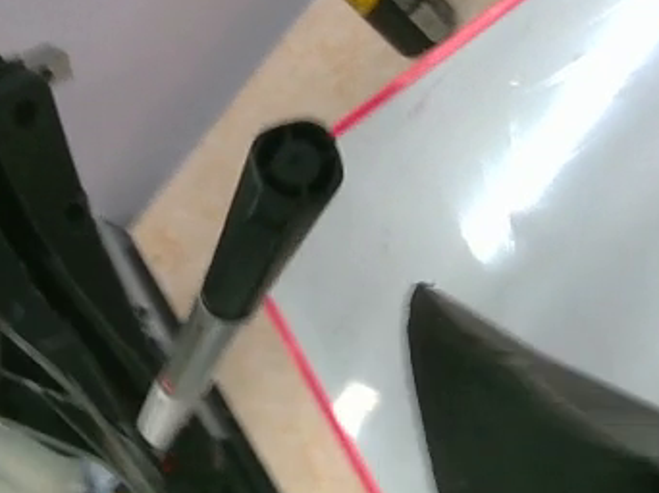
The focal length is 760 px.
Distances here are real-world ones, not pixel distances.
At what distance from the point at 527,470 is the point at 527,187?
0.869 ft

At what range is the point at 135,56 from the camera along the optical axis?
76.7 cm

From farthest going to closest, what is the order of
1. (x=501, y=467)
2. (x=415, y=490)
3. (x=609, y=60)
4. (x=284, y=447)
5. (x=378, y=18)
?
1. (x=378, y=18)
2. (x=284, y=447)
3. (x=415, y=490)
4. (x=609, y=60)
5. (x=501, y=467)

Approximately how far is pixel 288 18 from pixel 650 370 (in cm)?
62.1

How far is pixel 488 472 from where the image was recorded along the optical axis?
112mm

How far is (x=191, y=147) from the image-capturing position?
0.855 m

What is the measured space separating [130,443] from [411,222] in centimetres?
19.8

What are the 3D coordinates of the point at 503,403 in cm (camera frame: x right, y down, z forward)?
(2.3, 2.1, 10.6)

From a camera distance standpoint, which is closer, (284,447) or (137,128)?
(284,447)

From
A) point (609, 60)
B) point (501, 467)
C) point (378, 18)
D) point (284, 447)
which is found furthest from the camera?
point (378, 18)

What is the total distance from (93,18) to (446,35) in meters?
0.352

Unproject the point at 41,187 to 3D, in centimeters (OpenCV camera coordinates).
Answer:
(-7.9, -1.6, 19.8)

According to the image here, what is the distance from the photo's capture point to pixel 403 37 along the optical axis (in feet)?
1.996

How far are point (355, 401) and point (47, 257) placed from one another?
214mm

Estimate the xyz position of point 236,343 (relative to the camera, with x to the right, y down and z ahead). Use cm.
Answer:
(-7.8, 8.0, 62.4)

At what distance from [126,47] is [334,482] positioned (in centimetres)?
48.9

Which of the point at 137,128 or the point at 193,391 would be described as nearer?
the point at 193,391

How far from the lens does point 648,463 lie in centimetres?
7.8

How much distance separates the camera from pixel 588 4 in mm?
322

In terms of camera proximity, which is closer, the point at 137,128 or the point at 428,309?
the point at 428,309

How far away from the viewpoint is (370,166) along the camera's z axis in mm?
369

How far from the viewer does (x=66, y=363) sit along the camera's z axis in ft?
0.642

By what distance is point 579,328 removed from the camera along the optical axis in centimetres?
34.1
